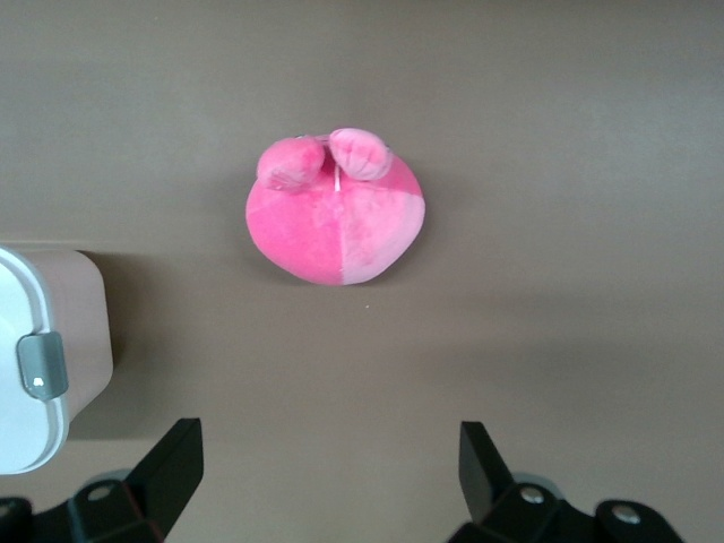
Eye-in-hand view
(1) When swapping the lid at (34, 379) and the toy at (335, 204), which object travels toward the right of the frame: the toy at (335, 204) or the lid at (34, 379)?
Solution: the lid
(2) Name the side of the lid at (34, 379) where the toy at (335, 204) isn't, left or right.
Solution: left
